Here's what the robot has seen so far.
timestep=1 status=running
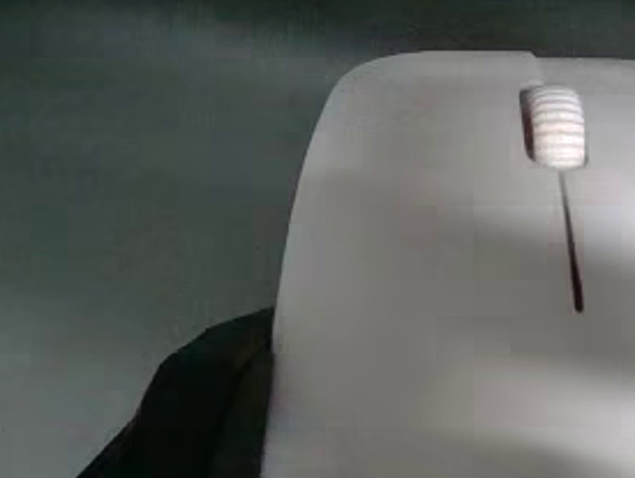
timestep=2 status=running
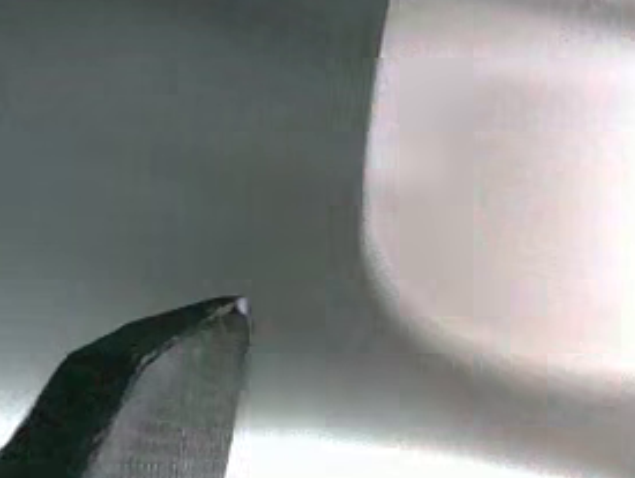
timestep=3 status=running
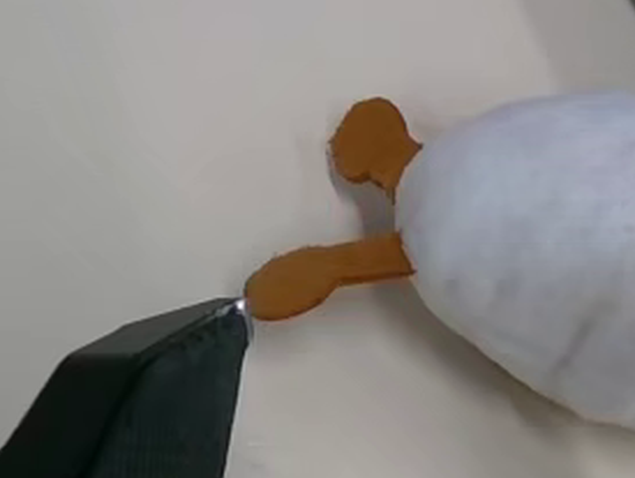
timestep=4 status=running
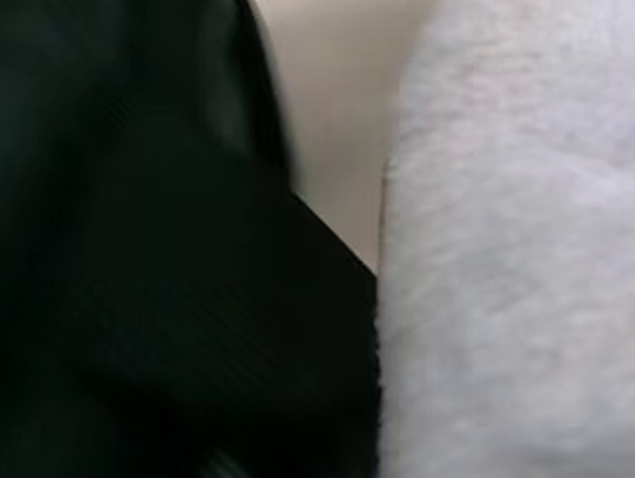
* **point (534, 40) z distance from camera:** 66 millimeters
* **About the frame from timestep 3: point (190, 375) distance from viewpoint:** 86 millimeters
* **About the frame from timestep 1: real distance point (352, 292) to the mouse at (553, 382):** 21 millimeters
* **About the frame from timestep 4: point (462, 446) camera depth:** 78 millimeters
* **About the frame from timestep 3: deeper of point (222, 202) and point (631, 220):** Point (222, 202)
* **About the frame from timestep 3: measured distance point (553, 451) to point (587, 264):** 37 millimeters
